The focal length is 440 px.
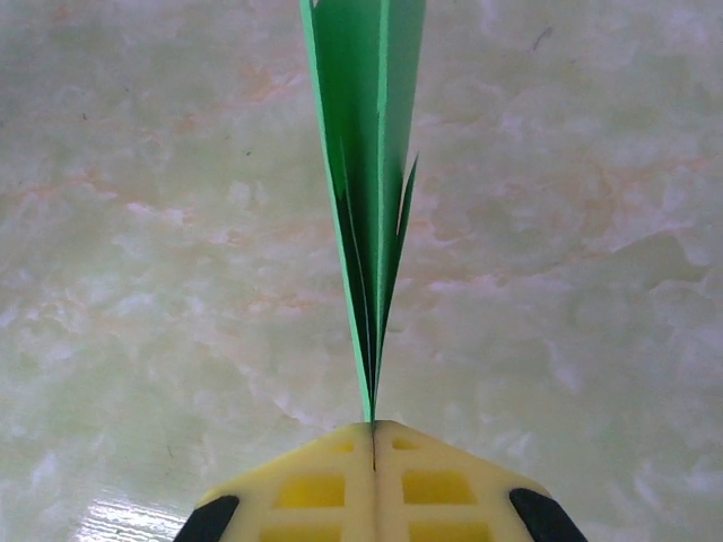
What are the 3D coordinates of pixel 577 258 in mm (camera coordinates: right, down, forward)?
(113, -7, 232)

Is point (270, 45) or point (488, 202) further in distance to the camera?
point (270, 45)

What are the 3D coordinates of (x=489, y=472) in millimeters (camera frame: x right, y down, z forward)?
(20, 32, 69)

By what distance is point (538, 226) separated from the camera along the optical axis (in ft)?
0.775

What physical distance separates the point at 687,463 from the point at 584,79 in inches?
8.25

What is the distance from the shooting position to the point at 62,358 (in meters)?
0.237

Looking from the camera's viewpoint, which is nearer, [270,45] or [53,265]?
[53,265]

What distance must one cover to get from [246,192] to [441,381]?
0.486ft

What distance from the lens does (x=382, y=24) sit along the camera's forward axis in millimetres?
99

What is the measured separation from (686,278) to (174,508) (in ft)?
0.940

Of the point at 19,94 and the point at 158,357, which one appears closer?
the point at 158,357

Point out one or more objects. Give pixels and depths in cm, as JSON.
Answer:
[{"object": "plane", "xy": [367, 169], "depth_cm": 9.9}]

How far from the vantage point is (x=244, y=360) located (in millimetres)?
231

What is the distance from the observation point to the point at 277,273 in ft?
0.785

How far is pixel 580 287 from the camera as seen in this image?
8.99 inches

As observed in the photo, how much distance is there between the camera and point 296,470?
0.234 ft

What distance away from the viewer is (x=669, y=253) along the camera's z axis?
9.03 inches

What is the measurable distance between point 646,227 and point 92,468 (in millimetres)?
317
